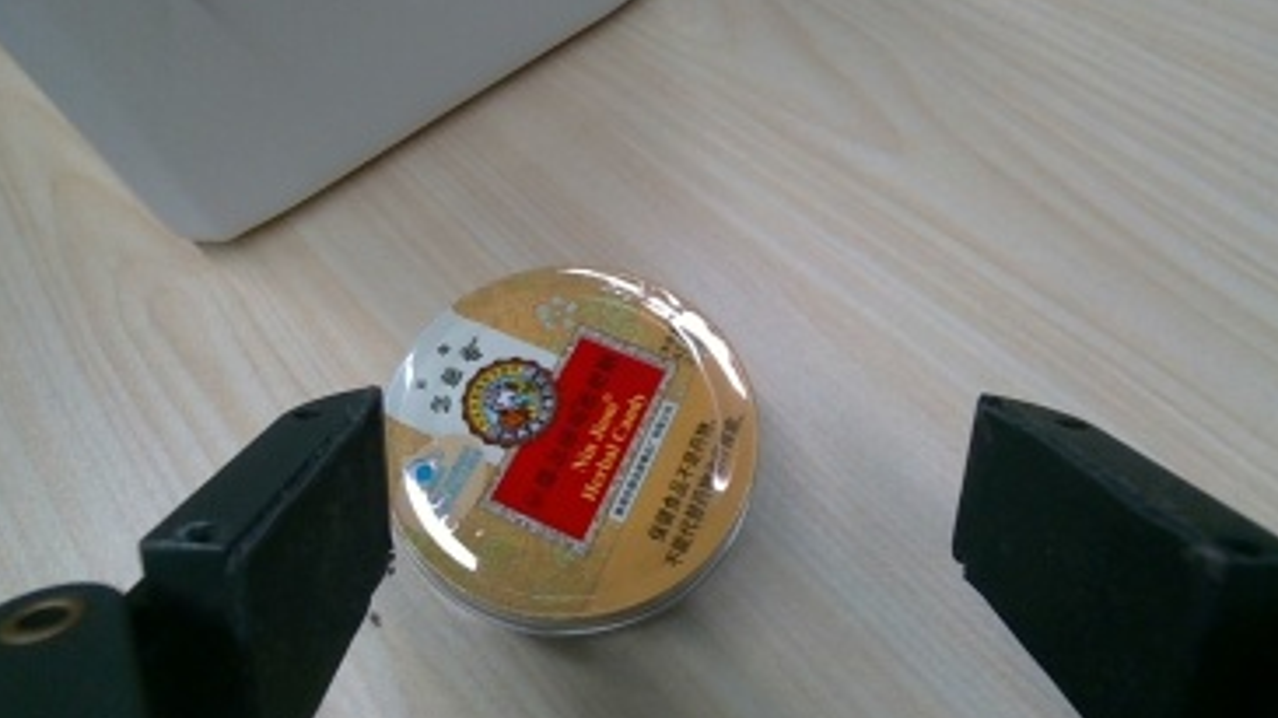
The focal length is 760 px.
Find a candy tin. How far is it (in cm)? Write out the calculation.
Position in the image: (568, 443)
Endpoints: (570, 271), (570, 632)
Size in the image = 632 - 271 = 361 px
Physical size ~ 6.9 cm
Distance = focal length * physical size / size in the image = 760 * 6.9 / 361 = 14.5 cm
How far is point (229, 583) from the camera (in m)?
0.06
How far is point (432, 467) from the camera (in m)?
0.14
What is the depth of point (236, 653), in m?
0.06
